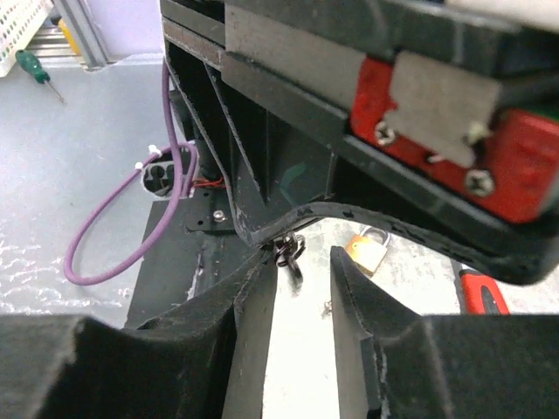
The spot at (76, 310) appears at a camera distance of thirty-six centimetres.
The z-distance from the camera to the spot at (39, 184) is forty-eight centimetres.
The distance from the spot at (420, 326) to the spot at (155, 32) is seventy-one centimetres.
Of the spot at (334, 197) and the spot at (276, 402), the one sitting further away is the spot at (276, 402).
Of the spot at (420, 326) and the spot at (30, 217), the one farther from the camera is the spot at (30, 217).
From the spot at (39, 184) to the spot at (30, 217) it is five centimetres.
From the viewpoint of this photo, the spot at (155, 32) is sixty-four centimetres away.
